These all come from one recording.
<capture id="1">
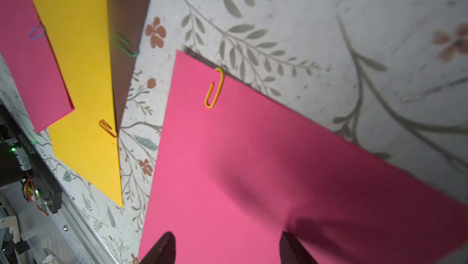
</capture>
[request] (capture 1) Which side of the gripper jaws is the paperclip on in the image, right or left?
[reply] left
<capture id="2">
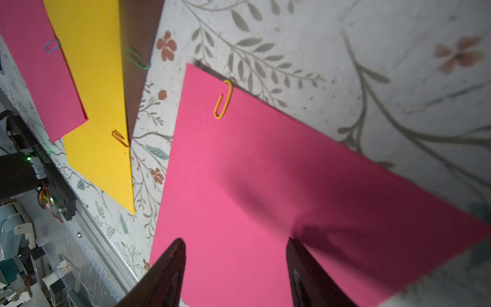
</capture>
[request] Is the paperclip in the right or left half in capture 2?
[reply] left
